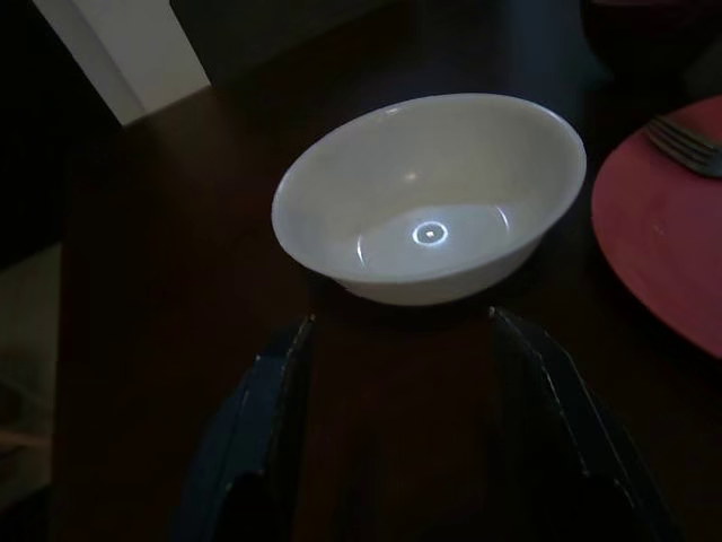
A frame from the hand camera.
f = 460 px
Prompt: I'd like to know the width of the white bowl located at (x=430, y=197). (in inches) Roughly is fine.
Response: Approx. 6 in

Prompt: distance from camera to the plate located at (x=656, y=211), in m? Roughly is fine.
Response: Approx. 0.22 m

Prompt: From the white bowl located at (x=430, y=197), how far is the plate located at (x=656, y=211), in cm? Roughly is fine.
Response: Approx. 12 cm

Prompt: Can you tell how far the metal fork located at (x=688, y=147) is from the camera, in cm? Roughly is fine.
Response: Approx. 25 cm

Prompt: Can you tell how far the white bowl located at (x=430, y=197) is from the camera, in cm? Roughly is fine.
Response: Approx. 28 cm

